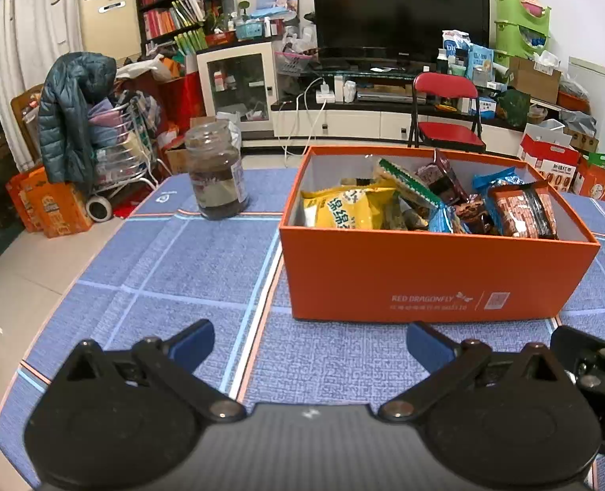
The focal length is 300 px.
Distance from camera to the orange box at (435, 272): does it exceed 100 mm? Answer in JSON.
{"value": true}
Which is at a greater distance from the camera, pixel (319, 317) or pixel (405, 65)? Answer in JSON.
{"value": "pixel (405, 65)"}
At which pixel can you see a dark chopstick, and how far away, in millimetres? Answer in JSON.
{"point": null, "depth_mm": null}
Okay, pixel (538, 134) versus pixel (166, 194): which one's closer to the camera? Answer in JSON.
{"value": "pixel (166, 194)"}
